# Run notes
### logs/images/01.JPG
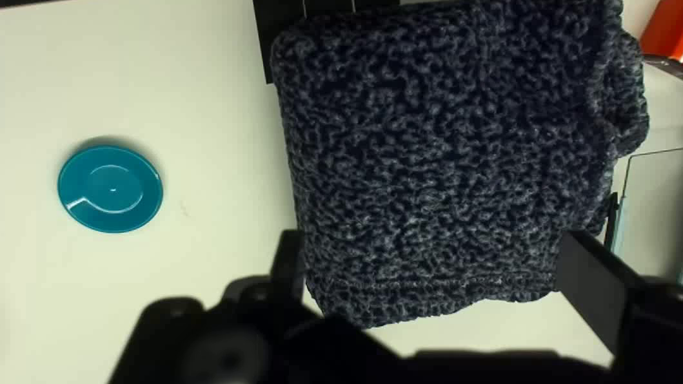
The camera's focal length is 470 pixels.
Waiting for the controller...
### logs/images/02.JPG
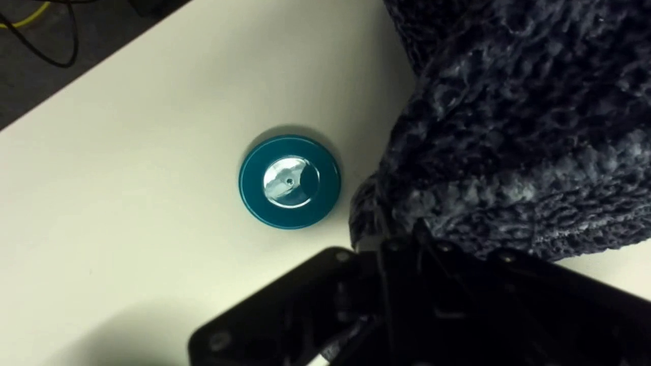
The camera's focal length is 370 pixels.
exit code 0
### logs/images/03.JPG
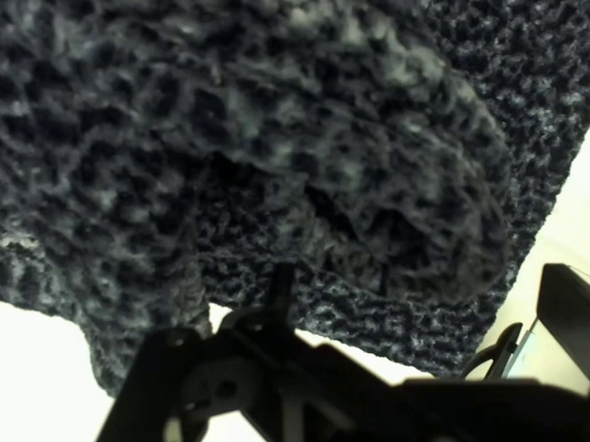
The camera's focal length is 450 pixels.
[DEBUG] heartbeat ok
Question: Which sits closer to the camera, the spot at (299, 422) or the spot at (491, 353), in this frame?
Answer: The spot at (299, 422)

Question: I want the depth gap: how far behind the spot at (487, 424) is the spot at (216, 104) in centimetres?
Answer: 4 cm

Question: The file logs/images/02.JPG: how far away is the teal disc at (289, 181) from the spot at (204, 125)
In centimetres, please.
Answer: 10 cm

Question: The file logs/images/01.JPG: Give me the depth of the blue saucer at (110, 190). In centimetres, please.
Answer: 49 cm

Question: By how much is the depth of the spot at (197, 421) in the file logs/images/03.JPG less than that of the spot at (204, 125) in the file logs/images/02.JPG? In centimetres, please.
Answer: 24 cm

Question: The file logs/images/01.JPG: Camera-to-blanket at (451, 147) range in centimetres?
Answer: 40 cm

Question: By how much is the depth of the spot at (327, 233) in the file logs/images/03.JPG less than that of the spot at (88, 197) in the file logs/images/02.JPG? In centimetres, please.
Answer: 21 cm

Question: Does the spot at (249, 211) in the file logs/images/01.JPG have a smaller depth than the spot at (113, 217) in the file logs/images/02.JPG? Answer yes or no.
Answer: No

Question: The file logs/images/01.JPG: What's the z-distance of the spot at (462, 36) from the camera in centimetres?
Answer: 39 cm

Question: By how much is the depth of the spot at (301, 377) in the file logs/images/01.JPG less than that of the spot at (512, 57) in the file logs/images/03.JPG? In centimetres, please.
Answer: 15 cm

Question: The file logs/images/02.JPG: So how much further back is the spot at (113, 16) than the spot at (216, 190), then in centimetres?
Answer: 66 cm

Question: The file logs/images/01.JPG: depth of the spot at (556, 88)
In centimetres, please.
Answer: 43 cm

